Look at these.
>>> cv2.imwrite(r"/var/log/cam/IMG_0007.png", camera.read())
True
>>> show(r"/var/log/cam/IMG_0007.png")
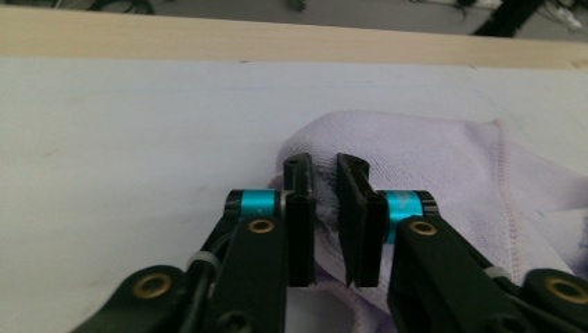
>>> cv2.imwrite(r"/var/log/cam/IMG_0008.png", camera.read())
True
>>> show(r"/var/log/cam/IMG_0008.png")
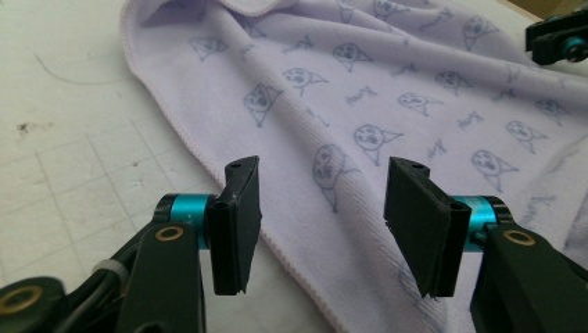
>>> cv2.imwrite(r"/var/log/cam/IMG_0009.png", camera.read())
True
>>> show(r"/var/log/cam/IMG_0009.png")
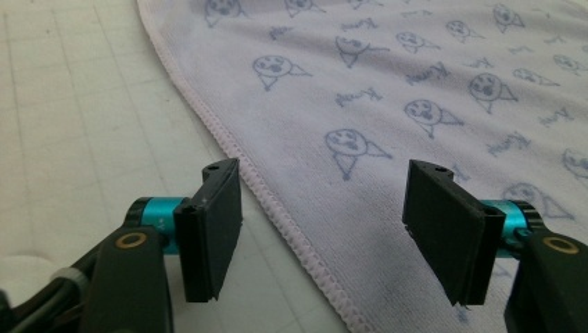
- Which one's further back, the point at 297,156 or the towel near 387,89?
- the towel near 387,89
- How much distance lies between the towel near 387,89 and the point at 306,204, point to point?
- approx. 0.10 m
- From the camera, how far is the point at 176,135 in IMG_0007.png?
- approx. 0.16 m
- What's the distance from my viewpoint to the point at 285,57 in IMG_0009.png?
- approx. 0.17 m
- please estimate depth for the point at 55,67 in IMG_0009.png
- approx. 0.13 m
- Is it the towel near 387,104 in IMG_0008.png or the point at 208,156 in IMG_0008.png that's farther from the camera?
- the towel near 387,104 in IMG_0008.png
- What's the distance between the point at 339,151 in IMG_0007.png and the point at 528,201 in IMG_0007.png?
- approx. 0.14 m
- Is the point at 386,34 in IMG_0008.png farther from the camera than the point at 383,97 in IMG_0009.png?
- yes
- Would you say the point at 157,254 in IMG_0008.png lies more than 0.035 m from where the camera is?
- yes
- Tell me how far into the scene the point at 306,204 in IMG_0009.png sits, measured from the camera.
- approx. 0.10 m
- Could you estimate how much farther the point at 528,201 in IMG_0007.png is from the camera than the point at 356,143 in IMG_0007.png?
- approx. 0.05 m
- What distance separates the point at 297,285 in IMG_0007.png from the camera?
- approx. 0.08 m
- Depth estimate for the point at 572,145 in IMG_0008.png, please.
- approx. 0.20 m
